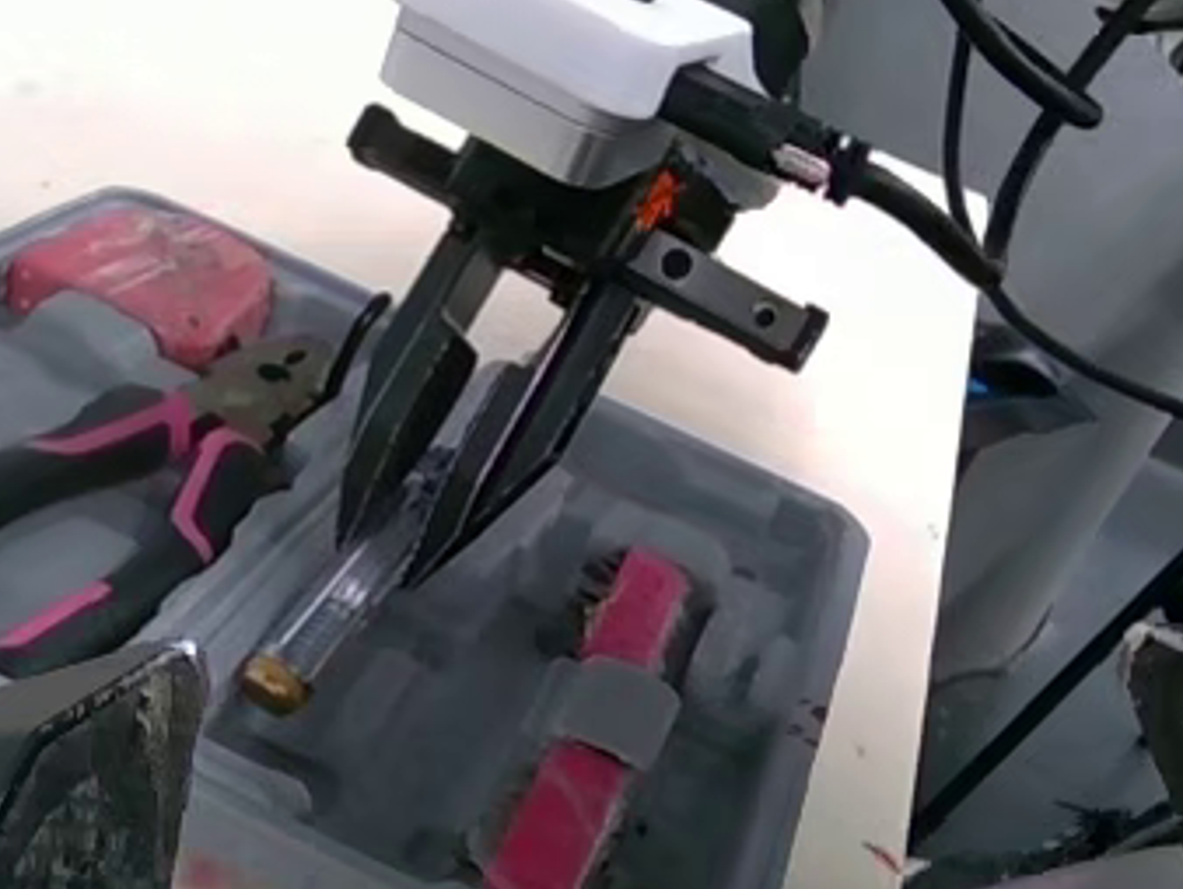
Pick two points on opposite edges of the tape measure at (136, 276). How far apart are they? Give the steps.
True size ~ 6.1 cm
Edges: (32, 243), (272, 320)
Size in the image = sqrt((272 - 32)**2 + (320 - 243)**2) = 252 px
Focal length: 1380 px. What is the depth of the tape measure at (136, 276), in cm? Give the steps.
Depth = focal length * true size / size in the image = 1380 * 6.1 / 252 = 33.4 cm
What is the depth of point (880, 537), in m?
0.405
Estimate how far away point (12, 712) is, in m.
0.077
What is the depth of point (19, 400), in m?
0.303
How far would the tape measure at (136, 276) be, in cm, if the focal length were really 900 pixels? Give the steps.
Depth = focal length * true size / size in the image = 900 * 6.1 / 252 = 21.8 cm
